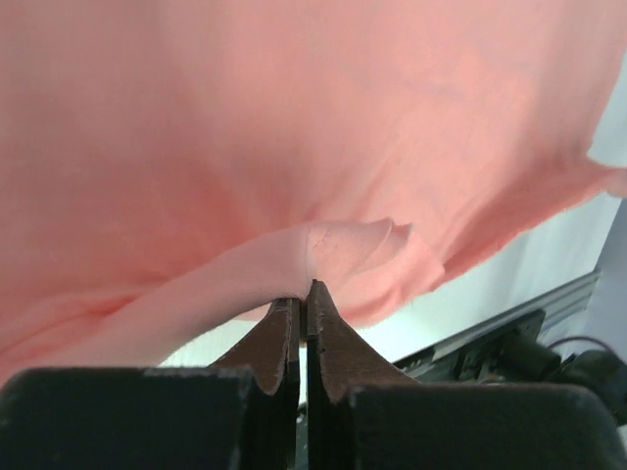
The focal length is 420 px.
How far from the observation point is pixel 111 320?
201mm

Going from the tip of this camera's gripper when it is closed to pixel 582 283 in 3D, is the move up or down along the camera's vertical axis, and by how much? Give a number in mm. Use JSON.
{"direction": "down", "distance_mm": 58}

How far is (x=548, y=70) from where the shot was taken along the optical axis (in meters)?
0.385

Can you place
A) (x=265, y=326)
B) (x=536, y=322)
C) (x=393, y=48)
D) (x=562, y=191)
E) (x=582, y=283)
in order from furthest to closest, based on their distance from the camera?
(x=582, y=283), (x=536, y=322), (x=562, y=191), (x=393, y=48), (x=265, y=326)

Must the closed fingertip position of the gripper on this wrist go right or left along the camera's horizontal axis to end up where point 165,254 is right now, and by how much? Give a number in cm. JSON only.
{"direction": "left", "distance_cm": 7.4}

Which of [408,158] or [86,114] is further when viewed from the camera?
[408,158]

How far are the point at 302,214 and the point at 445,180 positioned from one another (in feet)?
0.473

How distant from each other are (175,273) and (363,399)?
0.679 ft

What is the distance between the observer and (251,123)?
226mm

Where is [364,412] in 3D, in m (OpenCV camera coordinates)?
(0.004, 0.014, 0.032)

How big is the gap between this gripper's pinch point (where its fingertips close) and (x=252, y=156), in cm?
10.8

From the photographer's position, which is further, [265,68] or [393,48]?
[393,48]

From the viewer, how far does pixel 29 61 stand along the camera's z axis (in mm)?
159

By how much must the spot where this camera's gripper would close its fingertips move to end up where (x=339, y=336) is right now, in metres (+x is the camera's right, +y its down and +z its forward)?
(0.009, 0.004, -0.056)

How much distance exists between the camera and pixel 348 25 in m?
0.240

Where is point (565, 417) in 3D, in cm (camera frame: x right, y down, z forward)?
(1.9, 1.4, 3.1)

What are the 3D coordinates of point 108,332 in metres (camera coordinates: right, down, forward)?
(-0.097, 0.046, 0.196)

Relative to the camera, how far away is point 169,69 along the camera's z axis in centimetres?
19.1

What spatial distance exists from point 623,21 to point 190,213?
0.490m

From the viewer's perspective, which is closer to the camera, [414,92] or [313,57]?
[313,57]

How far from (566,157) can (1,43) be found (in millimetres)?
497

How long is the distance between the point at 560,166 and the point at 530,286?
17.0cm

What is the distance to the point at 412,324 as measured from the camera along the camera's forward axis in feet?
1.327

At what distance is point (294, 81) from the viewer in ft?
0.762

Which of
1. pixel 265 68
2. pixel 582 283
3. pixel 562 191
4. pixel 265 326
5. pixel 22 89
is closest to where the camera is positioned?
pixel 265 326

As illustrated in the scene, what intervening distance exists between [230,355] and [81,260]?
14.6cm

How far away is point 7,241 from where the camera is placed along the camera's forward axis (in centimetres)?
17.6
